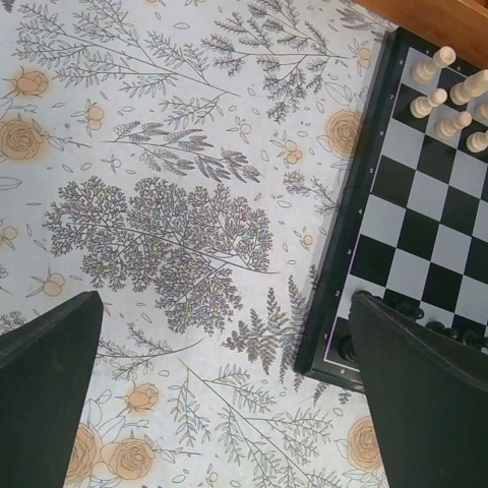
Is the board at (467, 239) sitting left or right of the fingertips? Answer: Right for the board.
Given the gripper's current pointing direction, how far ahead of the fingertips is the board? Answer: 0.146 m forward.
